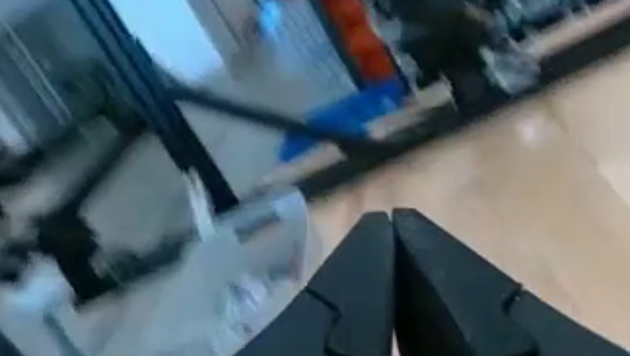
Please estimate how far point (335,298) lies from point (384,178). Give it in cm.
70.0 cm.

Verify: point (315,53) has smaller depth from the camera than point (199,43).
Yes.

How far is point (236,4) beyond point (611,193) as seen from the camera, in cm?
386.9 cm.

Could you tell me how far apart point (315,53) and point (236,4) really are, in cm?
168.0 cm.

